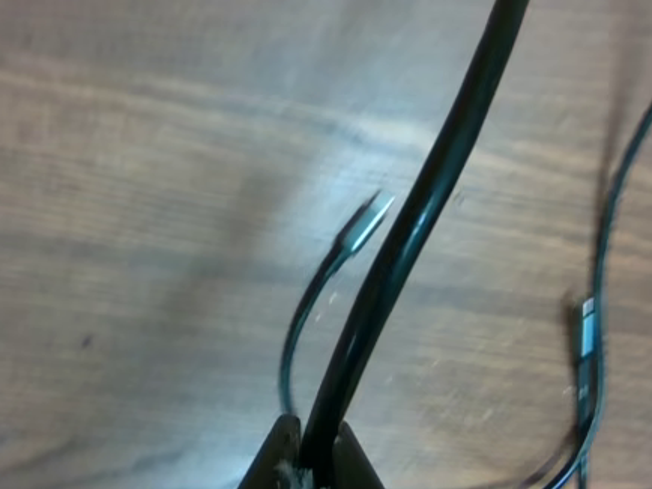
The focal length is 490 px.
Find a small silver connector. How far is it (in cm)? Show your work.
Pixel: (358, 230)
Edge pixels: (344, 248), (387, 193)
Span in pixels = √((387 − 344)² + (248 − 193)²) = 70 px
Real span ≈ 3.2 cm
Distance = focal length × real span ÷ span in pixels = 490 × 3.2 ÷ 70 = 22.4 cm
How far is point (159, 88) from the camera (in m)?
0.208
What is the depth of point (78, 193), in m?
0.209
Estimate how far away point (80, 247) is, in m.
0.211
